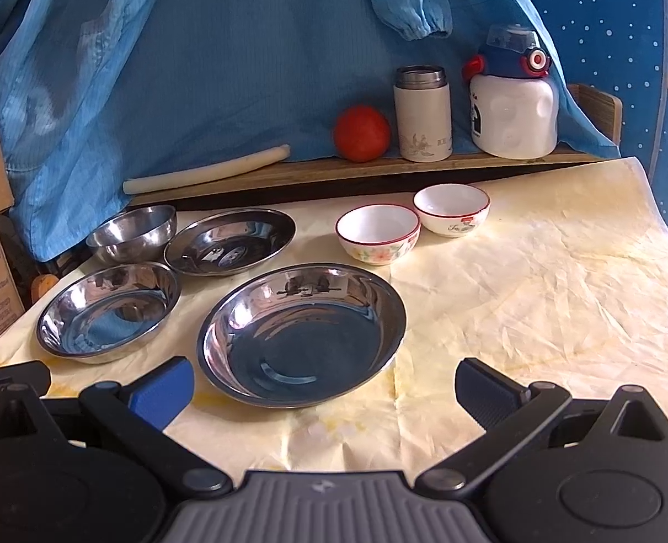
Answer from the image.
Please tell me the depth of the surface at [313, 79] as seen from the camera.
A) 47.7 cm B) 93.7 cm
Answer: A
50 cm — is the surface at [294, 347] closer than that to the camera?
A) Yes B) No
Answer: A
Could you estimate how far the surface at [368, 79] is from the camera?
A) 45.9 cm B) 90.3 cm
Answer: A
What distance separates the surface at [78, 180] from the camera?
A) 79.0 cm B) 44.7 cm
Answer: B
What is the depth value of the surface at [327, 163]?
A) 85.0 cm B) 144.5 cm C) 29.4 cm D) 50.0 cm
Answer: D
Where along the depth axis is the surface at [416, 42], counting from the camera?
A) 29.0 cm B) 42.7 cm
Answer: B
